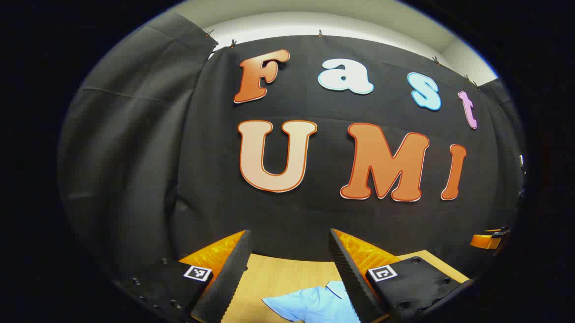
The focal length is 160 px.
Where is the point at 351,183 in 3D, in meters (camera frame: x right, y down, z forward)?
(0.240, 0.092, 0.545)

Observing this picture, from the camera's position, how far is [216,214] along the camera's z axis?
666 millimetres

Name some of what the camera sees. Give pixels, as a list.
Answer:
- sleeve [286, 306]

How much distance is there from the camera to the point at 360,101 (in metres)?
0.545

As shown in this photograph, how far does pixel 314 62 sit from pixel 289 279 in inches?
42.58

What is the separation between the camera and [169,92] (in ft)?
1.642

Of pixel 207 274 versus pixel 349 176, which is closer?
pixel 207 274

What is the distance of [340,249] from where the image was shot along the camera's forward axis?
3.97 inches

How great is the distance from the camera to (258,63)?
26.35 inches

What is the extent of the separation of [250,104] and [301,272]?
2.886 feet

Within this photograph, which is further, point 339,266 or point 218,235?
point 218,235

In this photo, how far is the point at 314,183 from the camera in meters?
0.588

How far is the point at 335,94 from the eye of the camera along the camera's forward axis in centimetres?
57.3

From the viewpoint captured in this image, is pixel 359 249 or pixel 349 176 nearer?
pixel 359 249

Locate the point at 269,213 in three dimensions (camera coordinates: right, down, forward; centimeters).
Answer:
(-7.7, 25.4, 63.3)

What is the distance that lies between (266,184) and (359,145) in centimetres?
40.8

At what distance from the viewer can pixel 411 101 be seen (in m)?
0.486

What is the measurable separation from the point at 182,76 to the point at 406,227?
1.346 metres
